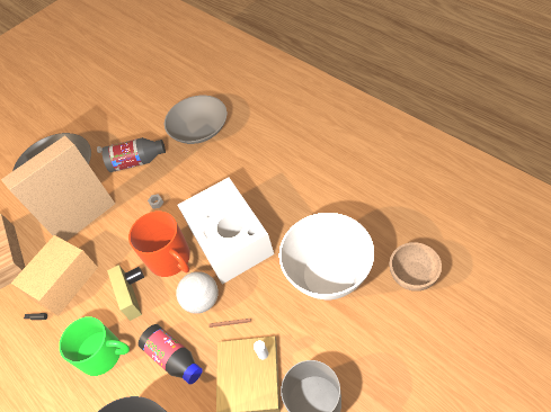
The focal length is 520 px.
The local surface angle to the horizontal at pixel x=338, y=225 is 72 deg.
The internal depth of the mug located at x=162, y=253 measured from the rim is 9.1 cm.
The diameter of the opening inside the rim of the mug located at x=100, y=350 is 7.1 cm.
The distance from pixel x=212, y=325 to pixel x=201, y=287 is 7.5 cm.
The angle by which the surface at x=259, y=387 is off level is 0 deg.
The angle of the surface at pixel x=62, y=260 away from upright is 90 deg.
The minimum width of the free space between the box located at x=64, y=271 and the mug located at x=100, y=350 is 8.1 cm.
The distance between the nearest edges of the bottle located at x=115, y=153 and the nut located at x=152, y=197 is 8.6 cm.
